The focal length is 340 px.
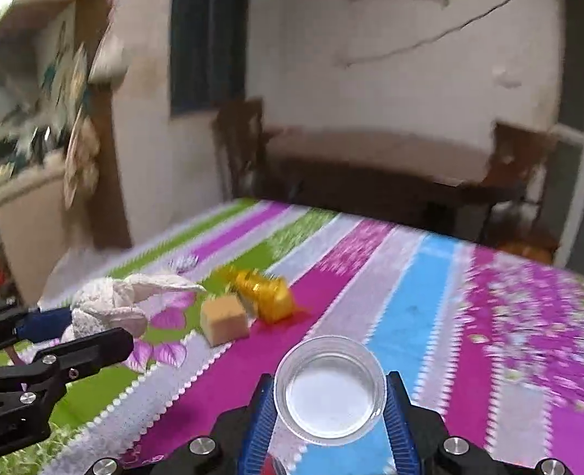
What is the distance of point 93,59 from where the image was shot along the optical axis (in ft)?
3.52

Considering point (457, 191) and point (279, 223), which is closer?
point (279, 223)

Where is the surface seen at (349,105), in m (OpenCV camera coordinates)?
(0.357, -0.888, 2.086)

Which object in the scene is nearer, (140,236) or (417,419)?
(417,419)

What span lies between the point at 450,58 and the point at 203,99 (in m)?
1.49

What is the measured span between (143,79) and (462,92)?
1.75m

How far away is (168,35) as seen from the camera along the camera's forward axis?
1.37 meters

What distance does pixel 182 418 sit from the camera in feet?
0.75

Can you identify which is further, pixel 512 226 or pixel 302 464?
pixel 512 226

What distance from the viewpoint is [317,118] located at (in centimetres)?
222.2

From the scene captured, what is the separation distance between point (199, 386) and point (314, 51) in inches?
90.05

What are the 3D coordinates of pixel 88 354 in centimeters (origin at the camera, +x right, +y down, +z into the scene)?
(-9.4, 4.8, 12.5)

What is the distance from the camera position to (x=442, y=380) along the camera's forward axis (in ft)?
0.83

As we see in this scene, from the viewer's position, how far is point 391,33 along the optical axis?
5.841ft

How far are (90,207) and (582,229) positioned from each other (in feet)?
9.61

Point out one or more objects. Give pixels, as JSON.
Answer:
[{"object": "clear round plastic lid", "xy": [329, 397]}, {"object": "rag", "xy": [109, 306]}]

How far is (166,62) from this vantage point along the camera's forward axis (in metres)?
1.42

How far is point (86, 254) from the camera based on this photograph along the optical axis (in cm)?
149.8
